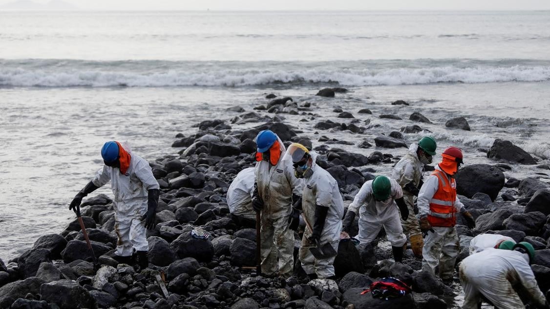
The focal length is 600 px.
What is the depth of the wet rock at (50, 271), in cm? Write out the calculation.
Opposite edges: (35, 276), (61, 276)
Real size ~ 33.3 cm
Apparent size = 61 - 35 = 26 px
Depth = focal length * real size / apparent size = 600 * 33.3 / 26 = 768.5 cm
